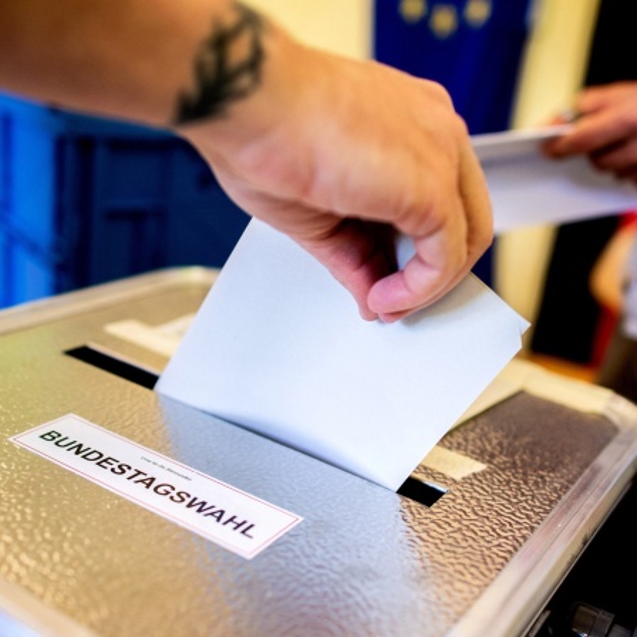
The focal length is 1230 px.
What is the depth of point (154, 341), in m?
0.846
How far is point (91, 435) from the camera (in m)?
0.674
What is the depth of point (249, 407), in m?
0.713
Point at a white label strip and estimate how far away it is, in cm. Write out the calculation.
Pixel: (161, 485)
Endpoints: (19, 434), (283, 533)
Span in the image = sqrt((283 - 19)^2 + (533 - 434)^2) = 282 px
Actual span: about 14.5 cm
Depth = focal length * actual span / span in the image = 1230 * 14.5 / 282 = 63.2 cm
